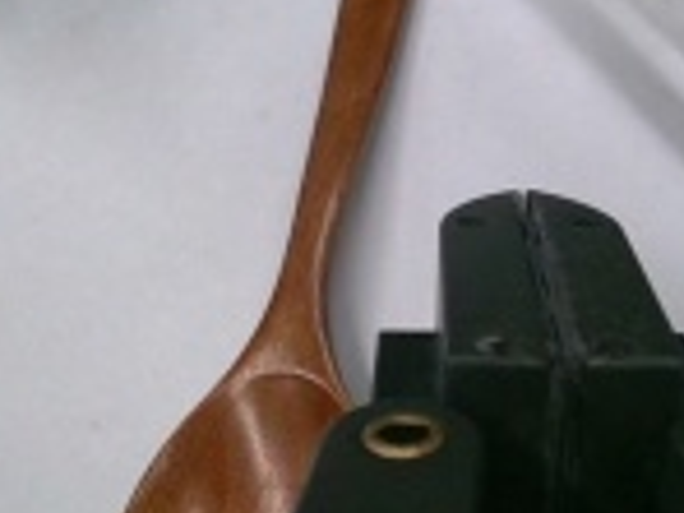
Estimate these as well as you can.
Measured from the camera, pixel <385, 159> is 19.3 centimeters away.
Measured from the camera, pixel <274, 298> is 17.1 centimeters away.
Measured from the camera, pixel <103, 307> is 19.2 centimeters away.
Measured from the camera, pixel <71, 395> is 18.4 centimeters away.
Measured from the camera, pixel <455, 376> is 7.4 centimeters away.
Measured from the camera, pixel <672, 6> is 19.5 centimeters away.
